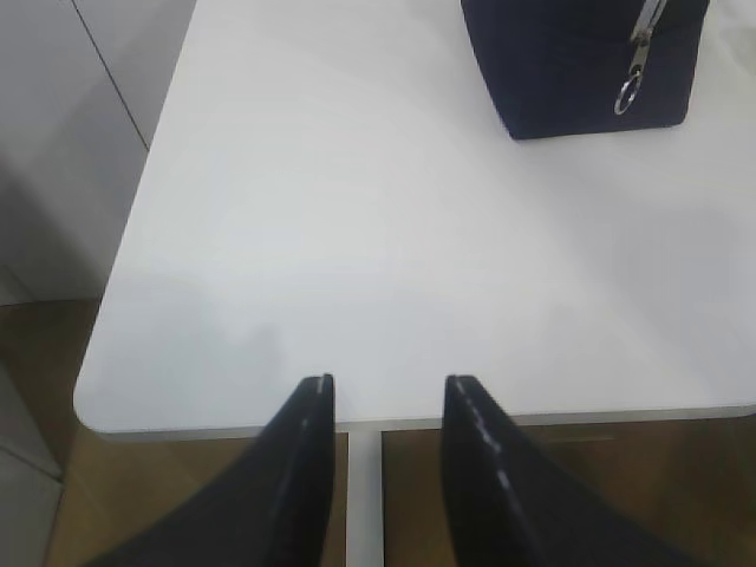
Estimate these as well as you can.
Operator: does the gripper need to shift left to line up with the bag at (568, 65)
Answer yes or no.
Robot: no
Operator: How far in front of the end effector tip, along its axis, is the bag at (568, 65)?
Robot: 32 centimeters
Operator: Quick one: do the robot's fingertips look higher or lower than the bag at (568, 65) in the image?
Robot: lower
